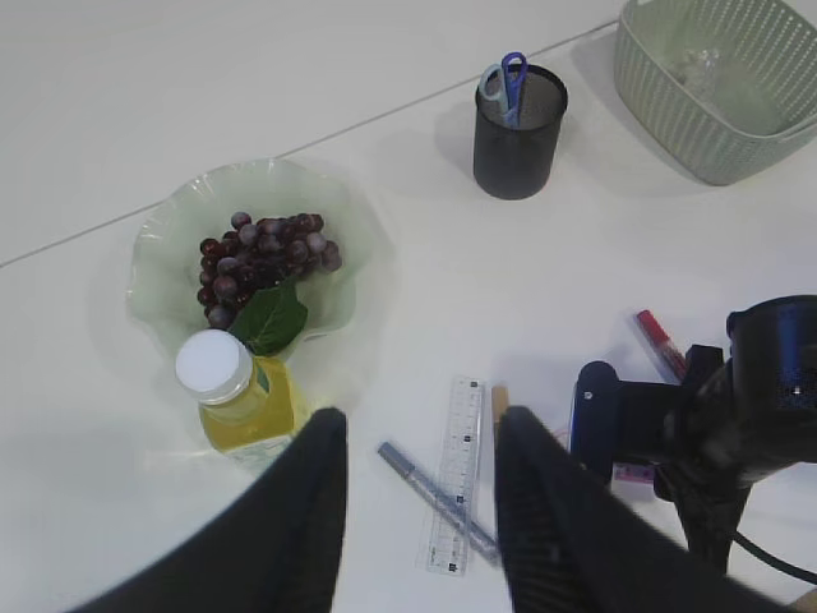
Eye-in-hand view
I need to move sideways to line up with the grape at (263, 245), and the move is 0.131 m left.
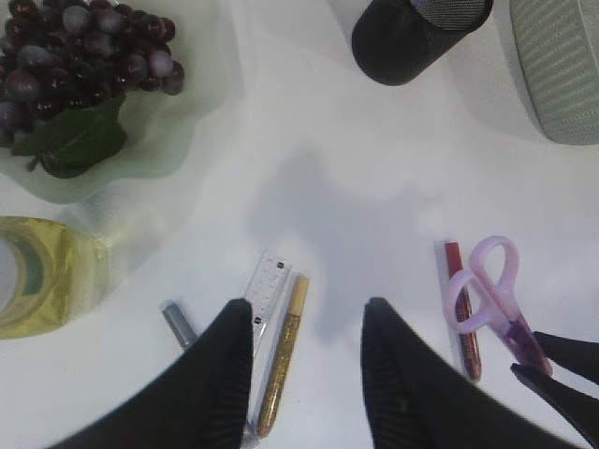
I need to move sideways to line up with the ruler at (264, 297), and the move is 0.034 m left.
